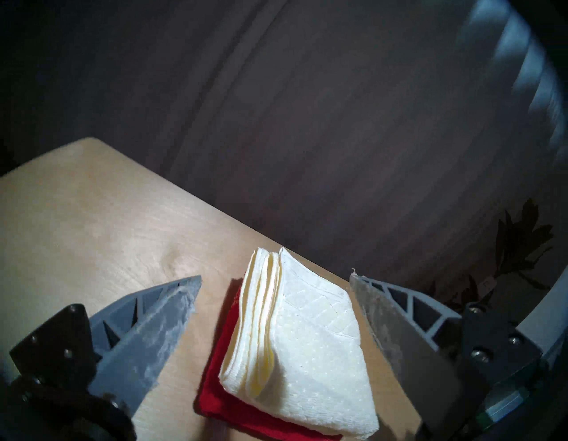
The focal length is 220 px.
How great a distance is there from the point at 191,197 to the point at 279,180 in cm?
60.3

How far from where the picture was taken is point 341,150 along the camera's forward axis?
926 millimetres

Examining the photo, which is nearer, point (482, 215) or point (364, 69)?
point (364, 69)

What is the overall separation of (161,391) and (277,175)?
887 mm

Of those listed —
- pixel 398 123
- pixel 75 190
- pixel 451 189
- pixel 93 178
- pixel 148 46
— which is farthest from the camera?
pixel 451 189

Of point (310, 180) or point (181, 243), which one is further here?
point (310, 180)

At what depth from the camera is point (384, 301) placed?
82 mm

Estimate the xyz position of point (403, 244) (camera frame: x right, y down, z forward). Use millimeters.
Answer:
(691, 142, 1164)

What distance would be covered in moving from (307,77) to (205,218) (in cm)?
71.1

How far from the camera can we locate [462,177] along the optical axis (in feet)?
3.222

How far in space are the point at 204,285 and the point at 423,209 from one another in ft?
3.806

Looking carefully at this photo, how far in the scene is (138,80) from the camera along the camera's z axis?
0.742m

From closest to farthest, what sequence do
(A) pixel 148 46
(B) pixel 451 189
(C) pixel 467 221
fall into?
(A) pixel 148 46
(B) pixel 451 189
(C) pixel 467 221

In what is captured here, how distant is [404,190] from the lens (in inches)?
39.84

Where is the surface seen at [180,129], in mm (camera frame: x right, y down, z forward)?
(-410, -371, 849)

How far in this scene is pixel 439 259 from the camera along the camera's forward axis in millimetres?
1232

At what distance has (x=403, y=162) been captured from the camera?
37.32 inches

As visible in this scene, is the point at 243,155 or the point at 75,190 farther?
the point at 243,155

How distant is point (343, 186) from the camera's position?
39.41 inches

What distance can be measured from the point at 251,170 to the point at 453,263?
4.514 feet

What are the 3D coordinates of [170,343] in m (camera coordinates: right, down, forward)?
(-0.043, 0.048, 0.077)

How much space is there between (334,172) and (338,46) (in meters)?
0.500

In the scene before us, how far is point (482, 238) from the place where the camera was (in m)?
1.170
